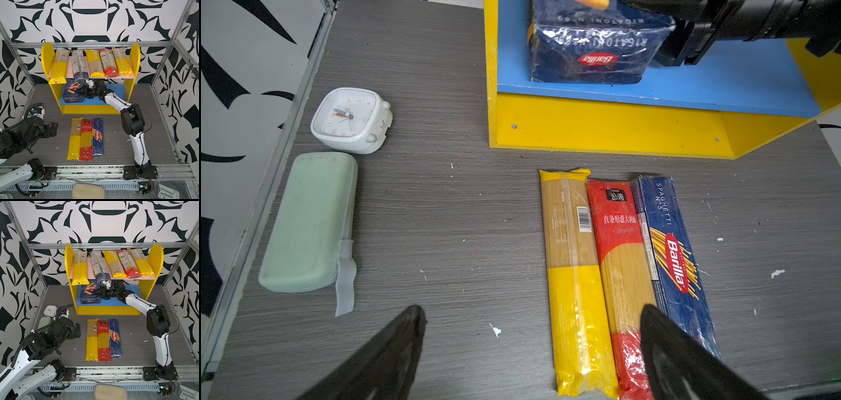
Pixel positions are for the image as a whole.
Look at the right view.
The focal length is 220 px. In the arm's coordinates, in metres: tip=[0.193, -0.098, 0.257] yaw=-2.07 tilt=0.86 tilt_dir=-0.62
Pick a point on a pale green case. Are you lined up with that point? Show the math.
Pale green case: at (309, 221)
Going straight down, the gripper lands at: (502, 298)
Gap right in the picture ~ -0.247 m
Gap up in the picture ~ 0.086 m
Picture right, in the arm's axes = (cos(yaw), sin(yaw)) = (cos(-2.07), sin(-2.07)) = (-0.479, -0.878)
Picture up, in the arm's axes = (-sin(yaw), cos(yaw)) = (0.878, -0.479)
Move = gap right * picture right + gap up * picture up = -0.247 * (-0.479, -0.878) + 0.086 * (0.878, -0.479) = (0.194, 0.176) m
Goal = tip + move = (0.193, -0.098) + (0.194, 0.176) = (0.387, 0.078) m
Distance to move = sqrt(0.194**2 + 0.176**2) = 0.262 m
Lined up (within 0.02 m)? 0.262 >= 0.02, so no
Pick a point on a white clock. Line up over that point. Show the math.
White clock: at (351, 118)
Going straight down, the gripper lands at: (502, 298)
Gap right in the picture ~ -0.239 m
Gap up in the picture ~ 0.236 m
Picture right, in the arm's axes = (cos(yaw), sin(yaw)) = (cos(-2.07), sin(-2.07)) = (-0.479, -0.878)
Picture up, in the arm's axes = (-sin(yaw), cos(yaw)) = (0.878, -0.479)
Move = gap right * picture right + gap up * picture up = -0.239 * (-0.479, -0.878) + 0.236 * (0.878, -0.479) = (0.322, 0.097) m
Goal = tip + move = (0.193, -0.098) + (0.322, 0.097) = (0.515, -0.001) m
Distance to move = sqrt(0.322**2 + 0.097**2) = 0.336 m
Already lined up (within 0.02 m)? 0.336 >= 0.02, so no
